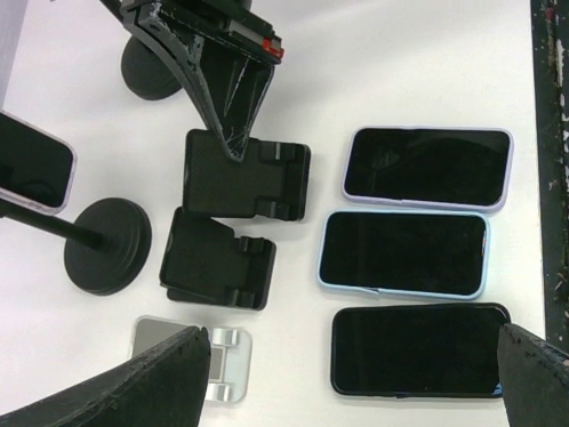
**Which way is the small black stand at (217,265) from the gripper, left or right?**
Left.

**Please say if the light blue case at (389,211) is on the left or right of the tool.**
Right.

